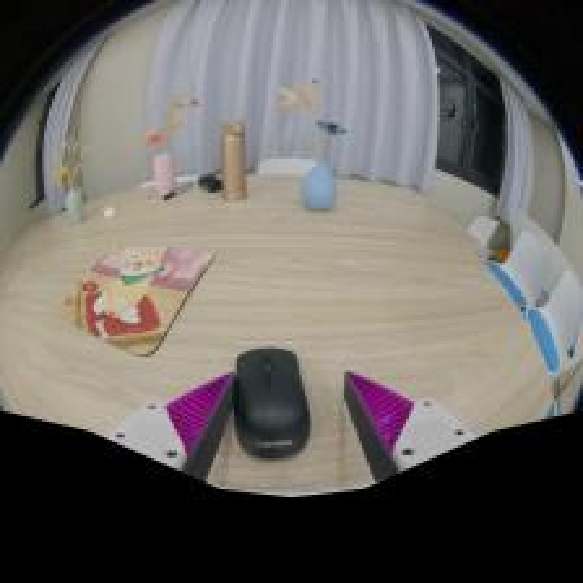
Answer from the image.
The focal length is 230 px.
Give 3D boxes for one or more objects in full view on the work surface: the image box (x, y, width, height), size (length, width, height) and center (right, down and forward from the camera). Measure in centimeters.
- black computer mouse: [234, 349, 76, 109], [9.2, 5.0, 5.6], [-1.7, 8.5, 16.2] cm

